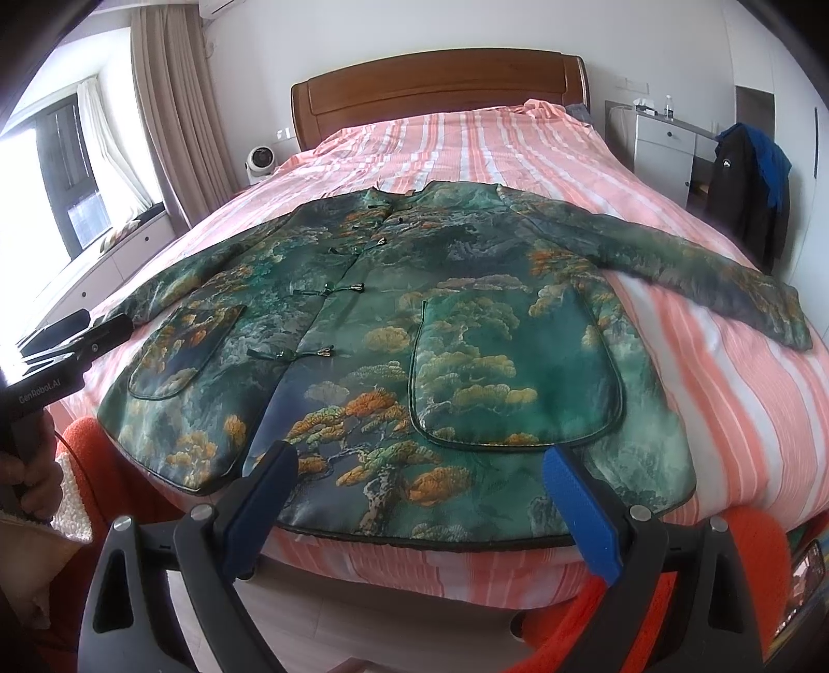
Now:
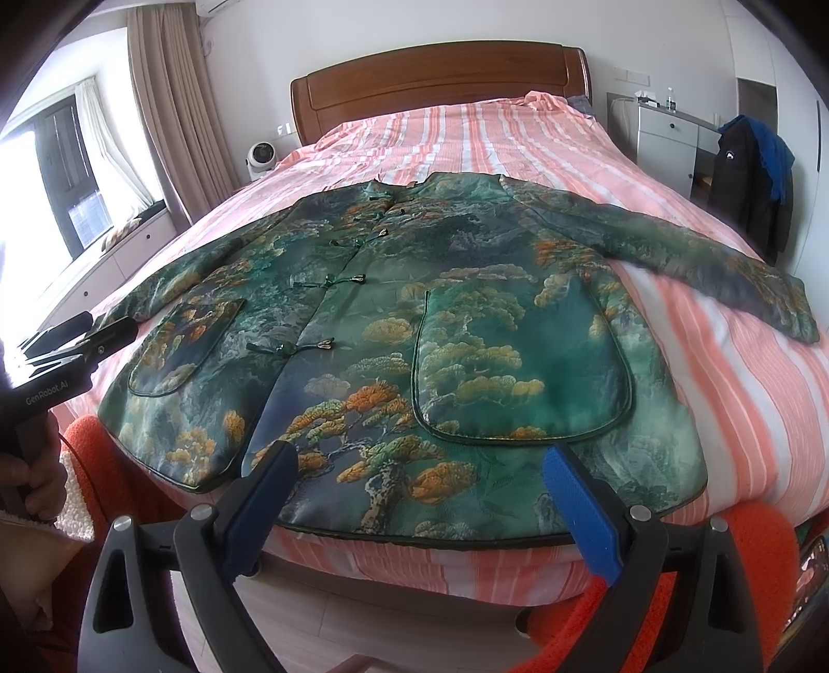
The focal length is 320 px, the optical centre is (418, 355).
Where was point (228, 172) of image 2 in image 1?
[228, 176]
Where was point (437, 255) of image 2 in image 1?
[434, 264]
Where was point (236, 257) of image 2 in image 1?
[236, 262]
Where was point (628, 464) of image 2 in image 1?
[618, 470]
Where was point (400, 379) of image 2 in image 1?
[398, 387]
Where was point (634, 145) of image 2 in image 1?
[632, 154]
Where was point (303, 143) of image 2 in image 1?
[303, 148]
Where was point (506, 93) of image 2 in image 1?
[506, 100]
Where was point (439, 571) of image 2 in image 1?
[435, 573]
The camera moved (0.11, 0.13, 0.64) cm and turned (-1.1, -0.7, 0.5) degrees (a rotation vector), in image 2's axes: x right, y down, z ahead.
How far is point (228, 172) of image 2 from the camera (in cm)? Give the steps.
Same point in image 1: (228, 176)
Lens distortion: too large to triangulate
Depth ≈ 185.4 cm
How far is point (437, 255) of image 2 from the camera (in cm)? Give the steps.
Same point in image 1: (434, 264)
Lens distortion: small
Corrected for the turn = (434, 264) rotated by (1.1, 0.7, -0.5) degrees = (437, 257)
Shift in y = 257 - 255 = 2 px, too small to triangulate
Depth ≈ 31.3 cm
